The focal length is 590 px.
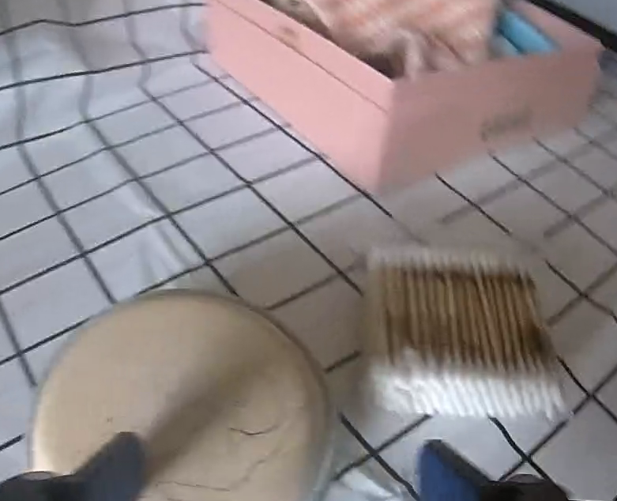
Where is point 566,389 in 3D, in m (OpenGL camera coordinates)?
(0.112, -0.057, -0.234)

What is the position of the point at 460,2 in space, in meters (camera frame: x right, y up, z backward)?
(0.090, 0.148, -0.324)

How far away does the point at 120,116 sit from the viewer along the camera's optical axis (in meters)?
0.359

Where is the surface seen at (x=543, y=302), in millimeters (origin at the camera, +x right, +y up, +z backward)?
(112, -23, -269)

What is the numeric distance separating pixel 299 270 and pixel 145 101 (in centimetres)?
17.8

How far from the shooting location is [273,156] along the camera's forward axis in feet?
1.096

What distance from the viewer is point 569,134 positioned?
1.256ft

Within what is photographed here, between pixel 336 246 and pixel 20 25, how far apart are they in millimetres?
235

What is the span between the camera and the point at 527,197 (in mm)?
325

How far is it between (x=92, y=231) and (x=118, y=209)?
0.78 inches

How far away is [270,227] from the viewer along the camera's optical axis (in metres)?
0.292

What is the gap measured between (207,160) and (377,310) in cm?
14.6

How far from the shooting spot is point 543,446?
0.703 feet

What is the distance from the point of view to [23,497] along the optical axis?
0.083 m

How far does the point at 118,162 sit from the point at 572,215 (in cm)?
26.1

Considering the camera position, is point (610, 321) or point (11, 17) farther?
point (11, 17)

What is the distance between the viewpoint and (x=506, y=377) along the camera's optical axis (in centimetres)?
21.0

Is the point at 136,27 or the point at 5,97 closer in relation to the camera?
the point at 5,97

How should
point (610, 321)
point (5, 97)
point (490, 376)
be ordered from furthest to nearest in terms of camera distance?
point (5, 97)
point (610, 321)
point (490, 376)

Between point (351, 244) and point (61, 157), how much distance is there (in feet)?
0.583

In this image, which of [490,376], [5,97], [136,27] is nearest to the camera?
[490,376]

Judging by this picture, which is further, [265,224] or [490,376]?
[265,224]

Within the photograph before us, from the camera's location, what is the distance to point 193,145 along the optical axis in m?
0.339
